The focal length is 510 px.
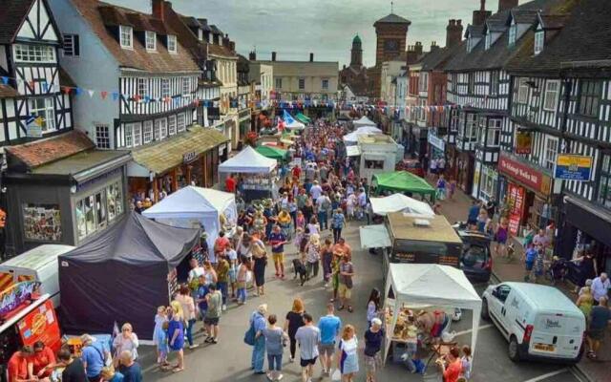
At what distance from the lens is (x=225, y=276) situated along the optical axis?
13.5 m

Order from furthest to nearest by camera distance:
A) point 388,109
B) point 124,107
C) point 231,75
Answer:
1. point 388,109
2. point 231,75
3. point 124,107

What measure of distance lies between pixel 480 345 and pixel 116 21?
19662mm

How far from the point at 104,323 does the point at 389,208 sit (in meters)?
10.4

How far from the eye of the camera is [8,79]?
54.4 ft

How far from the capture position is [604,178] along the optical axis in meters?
15.9

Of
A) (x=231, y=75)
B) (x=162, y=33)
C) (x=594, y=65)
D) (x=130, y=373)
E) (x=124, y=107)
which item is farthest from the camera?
(x=231, y=75)

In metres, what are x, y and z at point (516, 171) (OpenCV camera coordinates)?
(9.14, -0.85, 22.19)

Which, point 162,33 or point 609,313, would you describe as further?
point 162,33

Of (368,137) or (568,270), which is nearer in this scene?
(568,270)

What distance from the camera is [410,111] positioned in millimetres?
46969

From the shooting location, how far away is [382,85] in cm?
7200

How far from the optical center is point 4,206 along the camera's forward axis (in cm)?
1708

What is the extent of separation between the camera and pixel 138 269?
11617 mm

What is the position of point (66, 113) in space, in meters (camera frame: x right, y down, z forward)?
(-9.74, -3.17, 20.91)

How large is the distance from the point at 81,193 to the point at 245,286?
806cm

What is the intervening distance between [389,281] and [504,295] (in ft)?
10.1

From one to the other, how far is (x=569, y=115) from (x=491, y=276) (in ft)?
21.1

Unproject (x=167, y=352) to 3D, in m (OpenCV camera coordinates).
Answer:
(-2.87, 3.37, 10.68)

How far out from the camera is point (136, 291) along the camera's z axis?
11.7 metres

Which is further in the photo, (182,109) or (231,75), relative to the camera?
(231,75)

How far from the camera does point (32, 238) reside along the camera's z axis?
17484 millimetres

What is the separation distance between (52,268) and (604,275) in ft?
45.1
